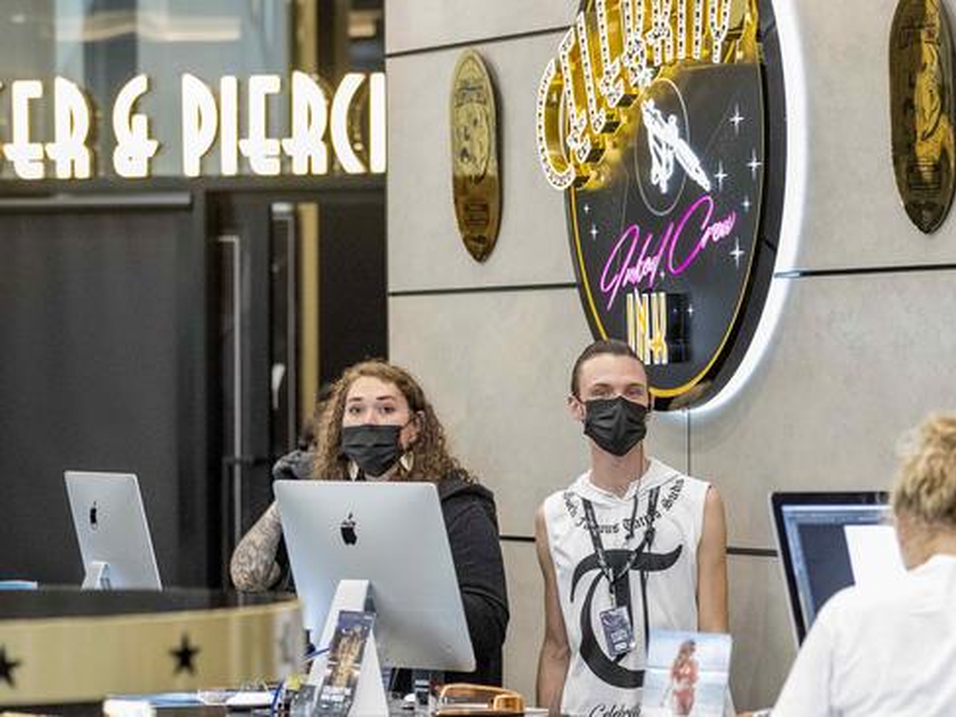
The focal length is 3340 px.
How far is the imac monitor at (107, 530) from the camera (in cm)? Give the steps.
Opposite edges: (98, 471), (124, 588)
True size: about 32.0 cm
Apparent size = sqrt((124 - 98)^2 + (588 - 471)^2) = 120 px
Distance from the camera = focal length * true size / apparent size = 3340 * 32.0 / 120 = 890.7 cm
